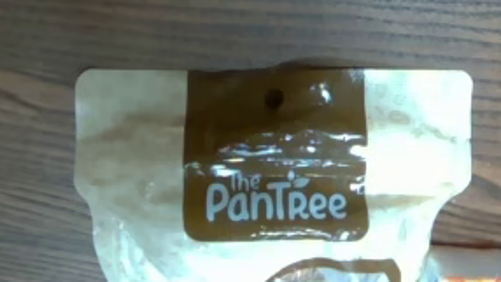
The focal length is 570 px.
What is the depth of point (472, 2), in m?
0.215
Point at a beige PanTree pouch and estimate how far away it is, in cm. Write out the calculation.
Location: (268, 177)
Endpoints: (95, 226), (431, 226)
Size in pixels = 431 - 95 = 336 px
Real size ≈ 13.4 cm
Depth = focal length * real size / size in pixels = 570 * 13.4 / 336 = 22.7 cm
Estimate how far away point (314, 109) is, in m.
0.215
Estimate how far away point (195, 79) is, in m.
0.220
